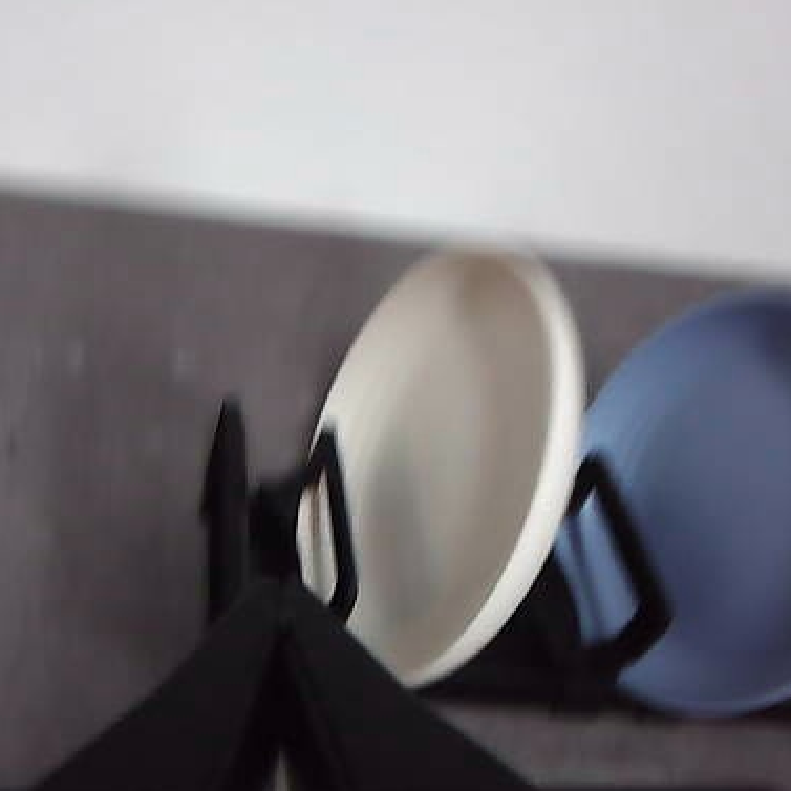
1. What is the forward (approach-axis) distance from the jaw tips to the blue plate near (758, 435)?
32.0 cm.
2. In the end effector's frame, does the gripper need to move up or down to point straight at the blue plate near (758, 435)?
Down.
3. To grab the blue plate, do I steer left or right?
Right.
